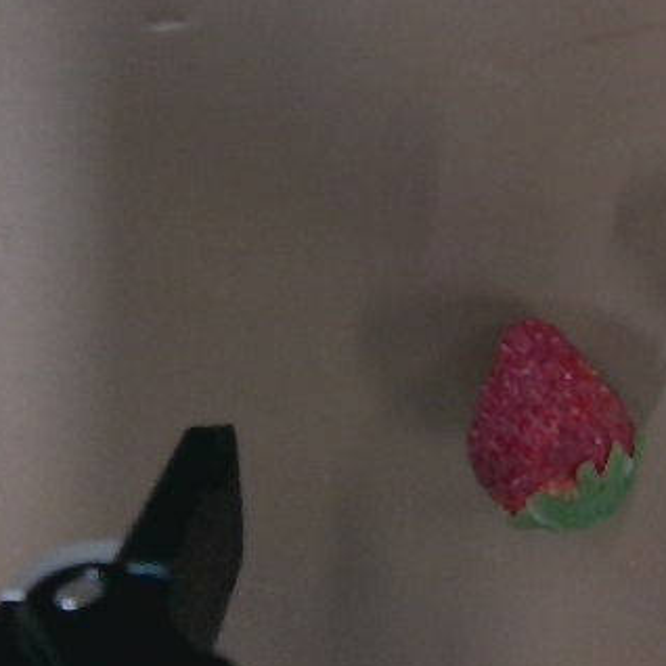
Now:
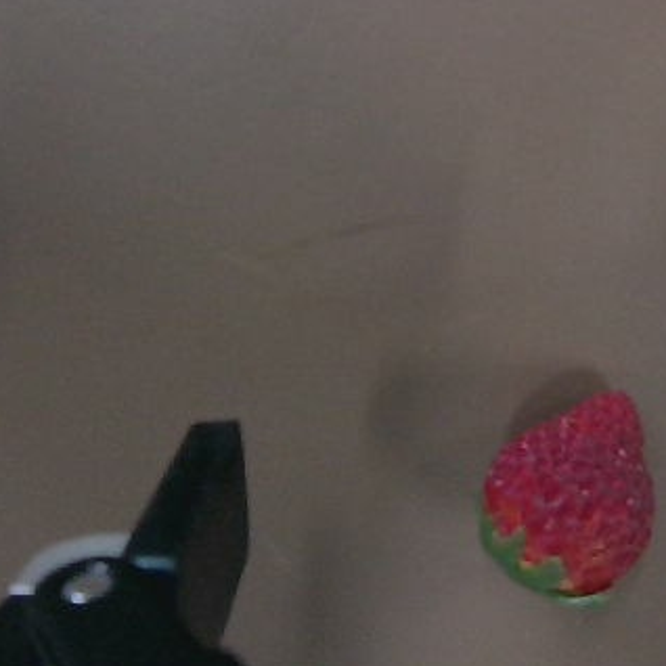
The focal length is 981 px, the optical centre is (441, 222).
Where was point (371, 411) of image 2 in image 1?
[618, 227]
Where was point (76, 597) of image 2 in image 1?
on the gripper
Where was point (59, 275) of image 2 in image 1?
[304, 92]
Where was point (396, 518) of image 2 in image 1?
[639, 336]
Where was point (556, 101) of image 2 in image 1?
out of view
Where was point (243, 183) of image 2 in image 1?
out of view
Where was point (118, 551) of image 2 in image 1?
on the gripper
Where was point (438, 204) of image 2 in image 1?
out of view
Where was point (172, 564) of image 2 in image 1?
on the gripper
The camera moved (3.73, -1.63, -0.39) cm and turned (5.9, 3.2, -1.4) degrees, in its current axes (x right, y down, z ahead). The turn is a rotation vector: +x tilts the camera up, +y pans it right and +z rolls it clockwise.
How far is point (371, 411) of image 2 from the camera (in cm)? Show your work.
Same point in image 1: (618, 227)
Lens distortion: small
Corrected for the turn = (618, 227) rotated by (-5.9, -3.2, 1.4) degrees = (561, 332)
Shift in x = 561 - 371 = 190 px
Pixels from centre = 561 - 441 = 120 px
Depth = (focal length × move right - pixels from centre × move ahead) / shift = (981 × 3.73 - 120 × (-0.39)) / 190 = (3659.13 - (-46.8)) / 190 = 3705.93 / 190 = 19.5 cm
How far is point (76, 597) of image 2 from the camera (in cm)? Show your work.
Same point in image 1: it moves with the camera, so can't triangulate
Estimated depth ≈ 9.9 cm
